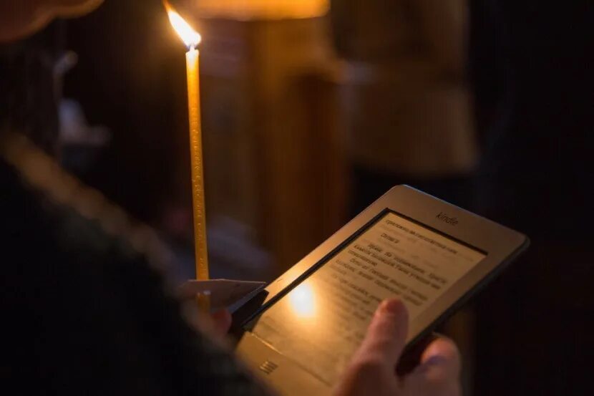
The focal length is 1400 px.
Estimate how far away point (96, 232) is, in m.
0.630
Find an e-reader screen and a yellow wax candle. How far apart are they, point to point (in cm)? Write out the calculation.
E-reader screen: at (361, 290), depth ≈ 85.8 cm
Yellow wax candle: at (196, 164), depth ≈ 82.6 cm
Difference in the image plane ≈ 12.5 cm
Depth difference = 85.8 - 82.6 = 3.2 cm
Total distance = √(difference in the image plane² + depth difference²) = √(12.5² + 3.2²) = 12.9 cm
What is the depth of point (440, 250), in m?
0.858
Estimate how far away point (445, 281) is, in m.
0.836
